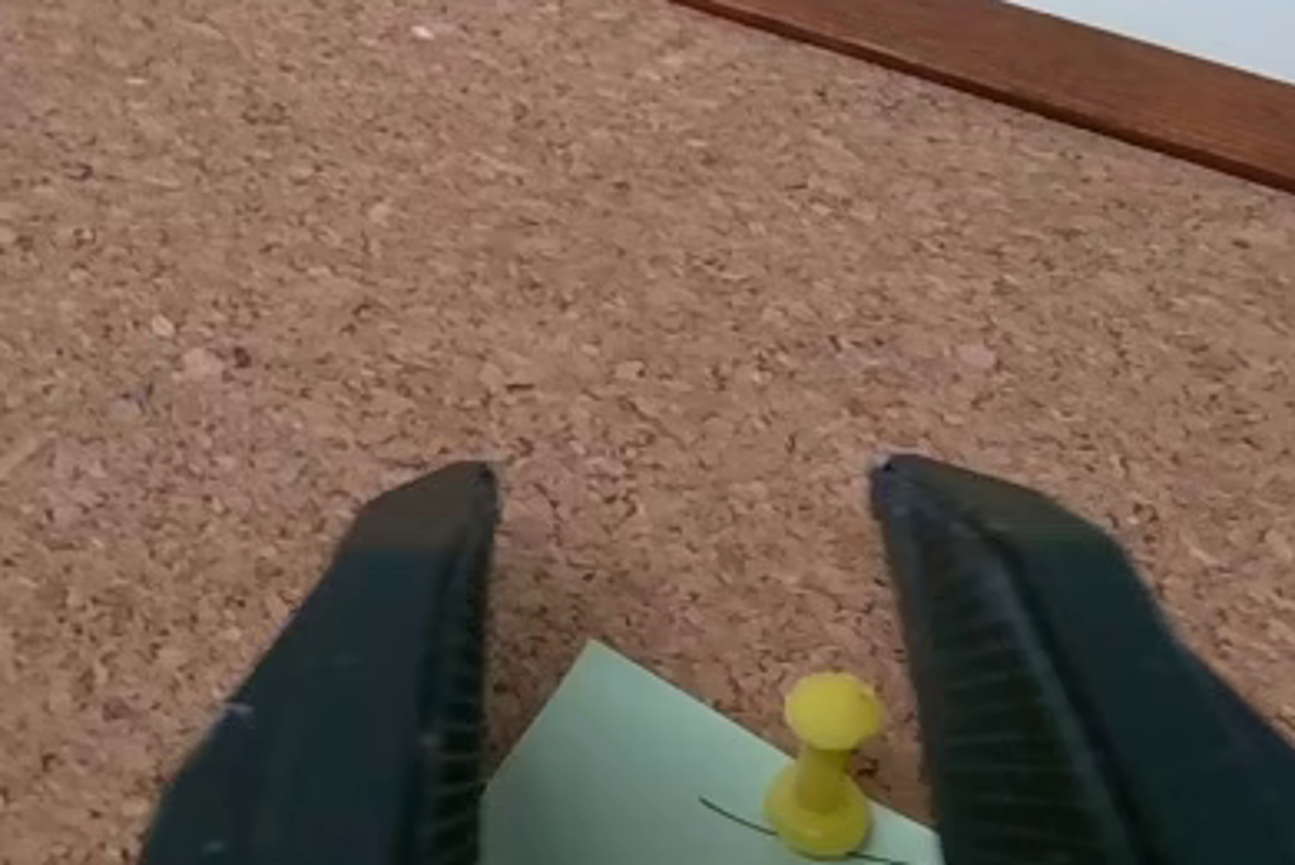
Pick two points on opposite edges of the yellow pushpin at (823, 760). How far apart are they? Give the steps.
Actual size ≈ 1.4 cm
Edge pixels: (813, 855), (833, 670)
Size in the image = √((833 - 813)² + (855 - 670)²) = 186 px
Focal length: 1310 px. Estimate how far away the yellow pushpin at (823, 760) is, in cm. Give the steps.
Distance = focal length × actual size / size in the image = 1310 × 1.4 / 186 = 9.9 cm
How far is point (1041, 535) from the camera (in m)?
0.079
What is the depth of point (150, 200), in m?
0.142
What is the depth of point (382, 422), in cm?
12.2
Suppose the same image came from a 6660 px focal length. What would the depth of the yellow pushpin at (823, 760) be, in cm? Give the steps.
Distance = focal length × actual size / size in the image = 6660 × 1.4 / 186 = 50.1 cm
